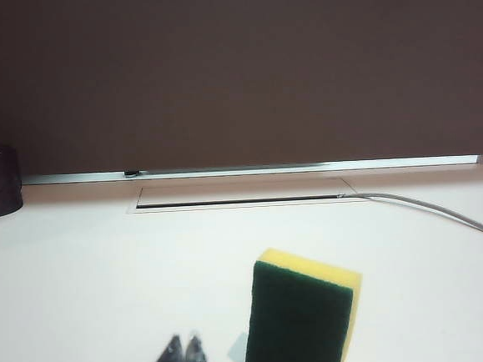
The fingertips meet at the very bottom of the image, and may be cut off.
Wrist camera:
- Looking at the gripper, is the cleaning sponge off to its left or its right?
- Right for the cleaning sponge.
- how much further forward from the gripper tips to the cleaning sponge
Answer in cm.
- Estimated 13.3 centimetres.
